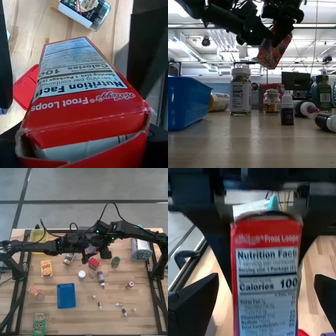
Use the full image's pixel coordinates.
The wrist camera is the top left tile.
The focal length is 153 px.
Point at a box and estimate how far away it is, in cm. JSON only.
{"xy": [81, 93], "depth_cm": 5.4}
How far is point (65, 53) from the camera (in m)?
0.10
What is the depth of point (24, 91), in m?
0.23
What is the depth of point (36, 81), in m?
0.23
